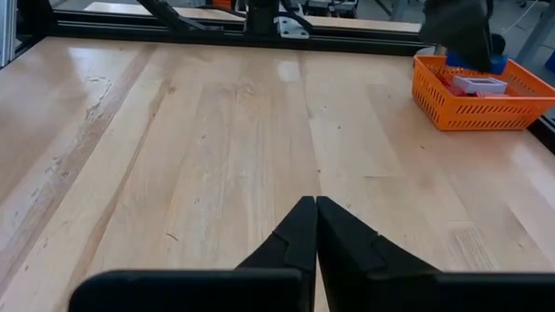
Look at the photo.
Q1. closest to cam between the spot at pixel (x=495, y=115) and the spot at pixel (x=49, y=238)?
A1. The spot at pixel (x=49, y=238)

Q2. which one closer to camera, the spot at pixel (x=546, y=148) or the spot at pixel (x=93, y=155)?
A2. The spot at pixel (x=93, y=155)

Q3. Tell me the distance between the camera and the spot at pixel (x=462, y=174).
A3. 32.7 cm

Q4. What's the distance from my viewpoint to the spot at pixel (x=102, y=230)?
A4. 25.0 cm

Q5. Estimate depth: the spot at pixel (x=303, y=64).
A5. 50.1 cm

Q6. What's the straight distance from the spot at pixel (x=93, y=155) over to the spot at pixel (x=102, y=230)?
A6. 10.0 cm

